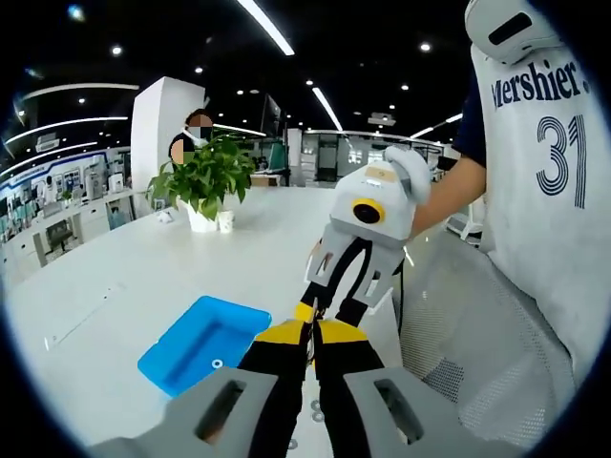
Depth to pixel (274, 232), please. Around 702 mm
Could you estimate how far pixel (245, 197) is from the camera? Around 1287 mm
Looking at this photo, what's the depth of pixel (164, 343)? Around 178 mm
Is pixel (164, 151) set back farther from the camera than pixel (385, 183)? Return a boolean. True
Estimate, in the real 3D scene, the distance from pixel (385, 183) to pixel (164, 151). Around 3407 mm
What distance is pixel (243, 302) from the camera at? Around 344 mm
